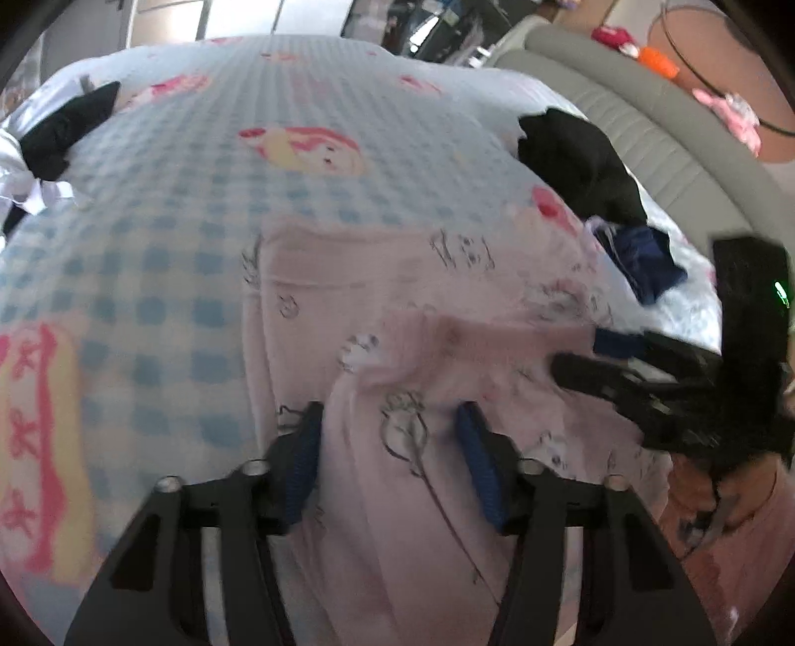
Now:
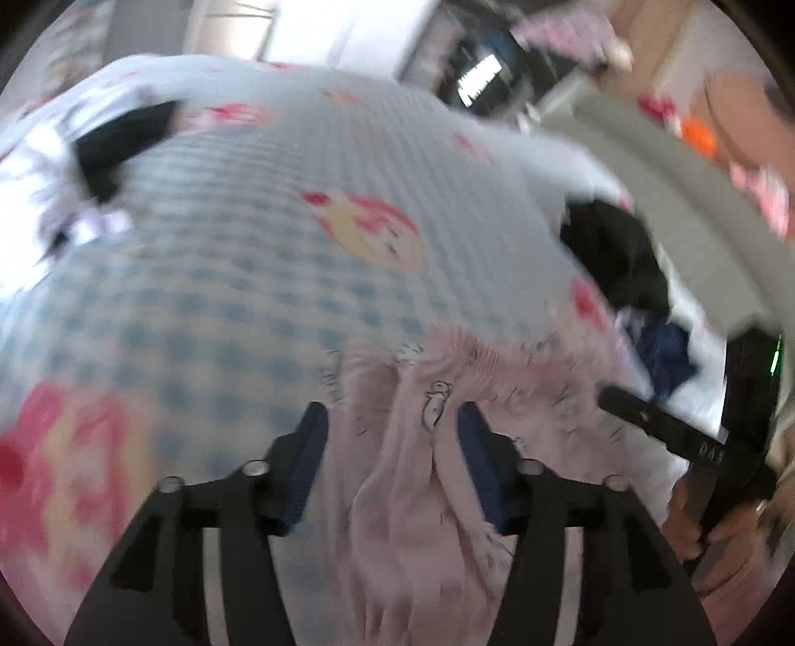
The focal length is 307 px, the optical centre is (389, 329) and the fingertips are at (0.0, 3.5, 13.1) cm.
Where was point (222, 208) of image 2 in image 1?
[159, 156]
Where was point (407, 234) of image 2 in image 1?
[345, 150]
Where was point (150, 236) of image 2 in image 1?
[93, 193]
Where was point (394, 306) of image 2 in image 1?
[330, 202]
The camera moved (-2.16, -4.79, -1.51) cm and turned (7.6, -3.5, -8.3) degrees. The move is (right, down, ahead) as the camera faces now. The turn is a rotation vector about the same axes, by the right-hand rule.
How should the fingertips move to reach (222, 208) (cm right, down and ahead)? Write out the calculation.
In image 1: (159, 156)
Lens distortion: too large to triangulate
Depth ≈ 23.3 cm
Right of the camera ≈ -15.2 cm
Down from the camera ≈ -10.9 cm
Offset = (right, down, depth) − fingertips = (-15.2, -10.9, 23.3) − (0.0, 3.5, 13.1) = (-15.2, -14.4, 10.2) cm
Between the fingers? no
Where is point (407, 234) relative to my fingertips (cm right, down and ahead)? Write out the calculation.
In image 1: (345, 150)
Lens distortion: too large to triangulate
Depth ≈ 30.1 cm
Right of the camera ≈ 1.8 cm
Down from the camera ≈ -9.6 cm
Offset = (right, down, depth) − fingertips = (1.8, -9.6, 30.1) − (0.0, 3.5, 13.1) = (1.8, -13.1, 17.0) cm
Between the fingers? no
